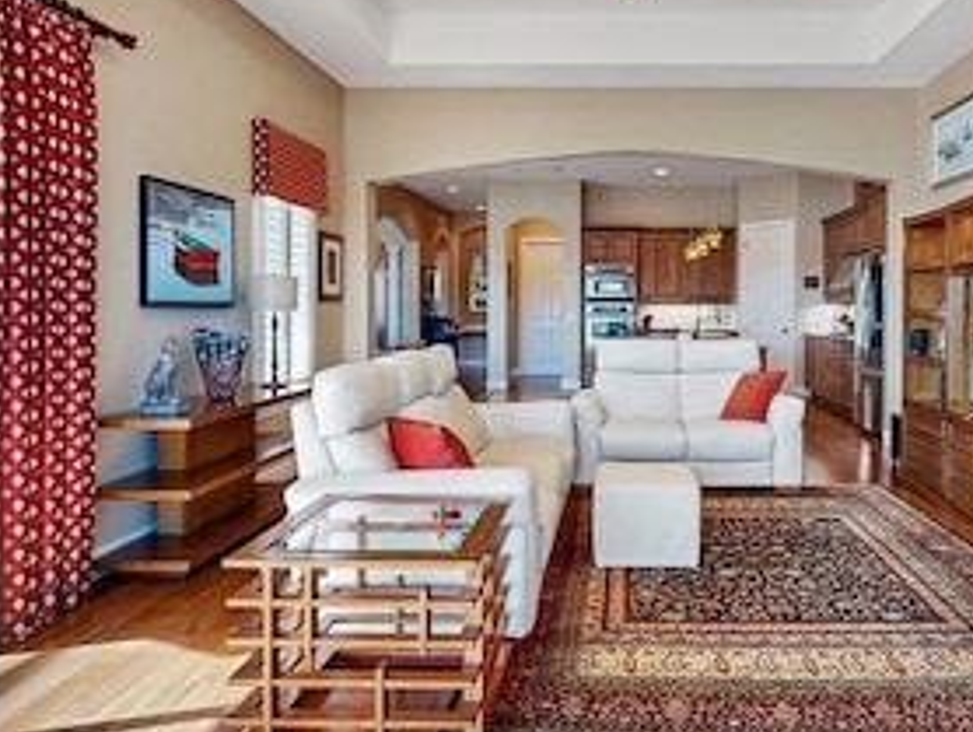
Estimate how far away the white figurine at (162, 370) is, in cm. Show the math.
Edge pixels: (163, 337), (162, 413)
True size ≈ 33.9 cm
Apparent size = sqrt((163 - 162)^2 + (413 - 337)^2) = 76 px
Focal length ≈ 790 px
Depth = focal length * true size / apparent size = 790 * 33.9 / 76 = 352.4 cm
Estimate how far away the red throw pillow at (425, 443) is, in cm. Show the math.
Edge pixels: (389, 448), (469, 449)
True size ≈ 30.4 cm
Apparent size = sqrt((469 - 389)^2 + (449 - 448)^2) = 80 px
Depth = focal length * true size / apparent size = 790 * 30.4 / 80 = 300.2 cm
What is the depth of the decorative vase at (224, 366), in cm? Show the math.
Edge pixels: (220, 329), (220, 404)
True size ≈ 36.2 cm
Apparent size = 404 - 329 = 75 px
Depth = focal length * true size / apparent size = 790 * 36.2 / 75 = 381.3 cm
